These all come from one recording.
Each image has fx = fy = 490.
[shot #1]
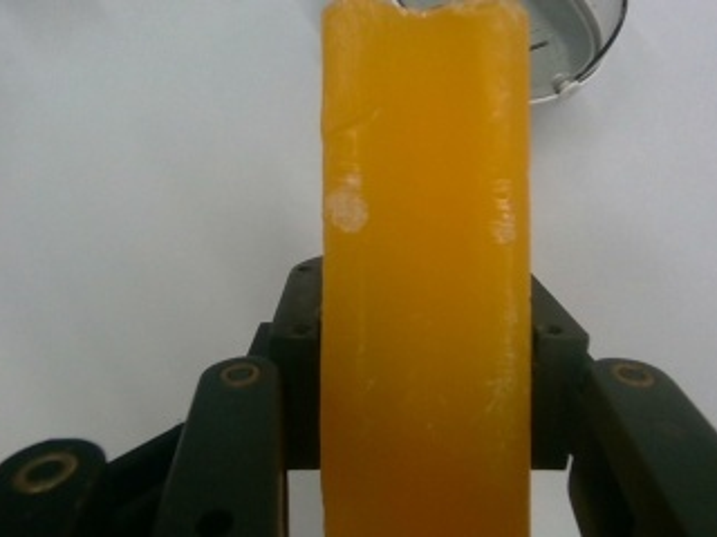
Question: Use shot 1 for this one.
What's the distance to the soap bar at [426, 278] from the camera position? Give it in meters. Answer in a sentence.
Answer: The soap bar at [426, 278] appears at a camera distance of 0.070 m.

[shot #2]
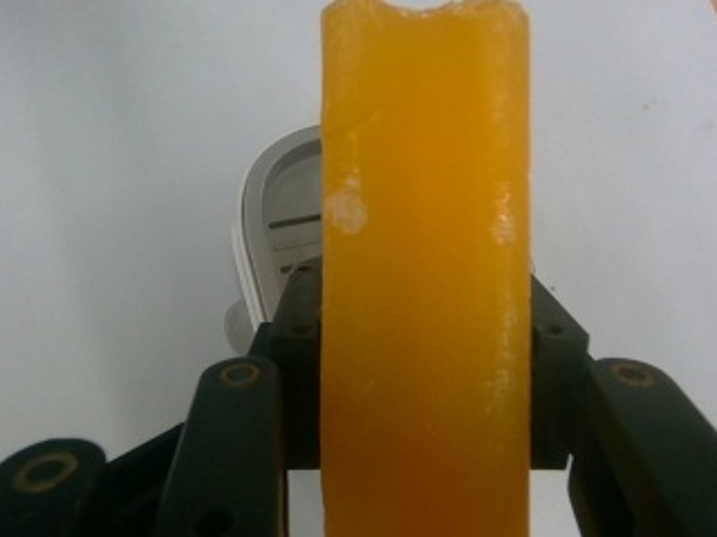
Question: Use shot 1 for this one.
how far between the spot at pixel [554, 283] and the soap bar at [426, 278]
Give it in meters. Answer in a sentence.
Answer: The segment joining the spot at pixel [554, 283] and the soap bar at [426, 278] has a length of 0.173 m.

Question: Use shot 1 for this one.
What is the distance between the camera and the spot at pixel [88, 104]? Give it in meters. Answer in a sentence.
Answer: In camera coordinates, the spot at pixel [88, 104] has a depth of 0.247 m.

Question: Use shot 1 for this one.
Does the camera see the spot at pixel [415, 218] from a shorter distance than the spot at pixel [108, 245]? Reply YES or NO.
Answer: YES

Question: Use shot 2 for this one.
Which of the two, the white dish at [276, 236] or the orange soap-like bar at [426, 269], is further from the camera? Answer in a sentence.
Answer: Of the white dish at [276, 236] and the orange soap-like bar at [426, 269], the more distant from the viewpoint is the white dish.

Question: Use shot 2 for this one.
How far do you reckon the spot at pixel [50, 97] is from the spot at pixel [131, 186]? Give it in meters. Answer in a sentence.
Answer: As the crow flies, the spot at pixel [50, 97] to the spot at pixel [131, 186] is 0.057 m.

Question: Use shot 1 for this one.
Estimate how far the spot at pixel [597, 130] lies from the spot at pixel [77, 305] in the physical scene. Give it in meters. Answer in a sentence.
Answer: As the crow flies, the spot at pixel [77, 305] to the spot at pixel [597, 130] is 0.263 m.

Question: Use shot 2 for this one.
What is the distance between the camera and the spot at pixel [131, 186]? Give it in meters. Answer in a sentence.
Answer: The spot at pixel [131, 186] appears at a camera distance of 0.216 m.

